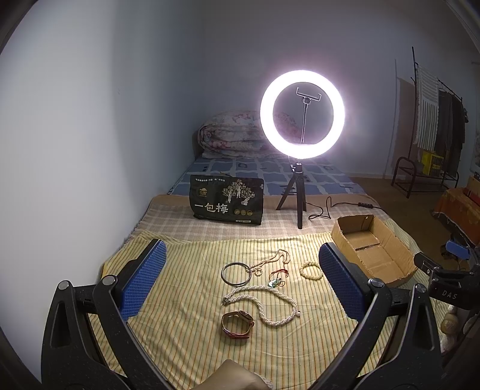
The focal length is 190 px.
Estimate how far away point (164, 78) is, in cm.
69.3
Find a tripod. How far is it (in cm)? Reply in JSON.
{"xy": [297, 169], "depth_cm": 55.0}
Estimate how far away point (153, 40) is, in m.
0.51
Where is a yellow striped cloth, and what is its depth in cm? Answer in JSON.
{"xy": [177, 328], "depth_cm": 26.2}
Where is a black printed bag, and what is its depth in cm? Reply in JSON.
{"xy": [217, 198], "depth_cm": 57.3}
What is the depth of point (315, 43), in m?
1.27
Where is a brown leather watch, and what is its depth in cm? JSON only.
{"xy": [240, 314], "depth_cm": 28.8}
